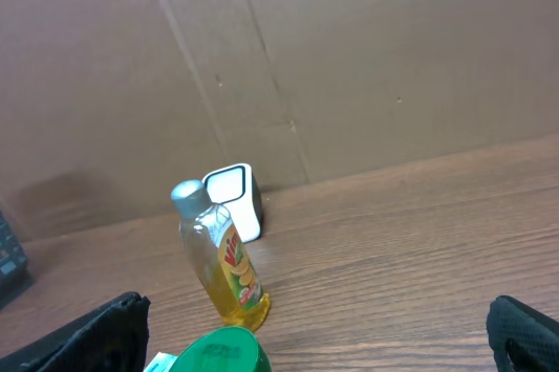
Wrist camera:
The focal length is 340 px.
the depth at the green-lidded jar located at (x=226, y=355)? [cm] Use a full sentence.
Looking through the camera, the green-lidded jar located at (x=226, y=355) is about 22.6 cm away.
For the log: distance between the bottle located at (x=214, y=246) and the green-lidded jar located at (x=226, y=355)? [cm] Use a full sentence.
From the bottle located at (x=214, y=246) to the green-lidded jar located at (x=226, y=355) it is 11.2 cm.
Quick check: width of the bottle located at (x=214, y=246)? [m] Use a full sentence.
The estimated width of the bottle located at (x=214, y=246) is 0.049 m.
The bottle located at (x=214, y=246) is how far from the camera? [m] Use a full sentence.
The bottle located at (x=214, y=246) has a depth from the camera of 0.315 m.
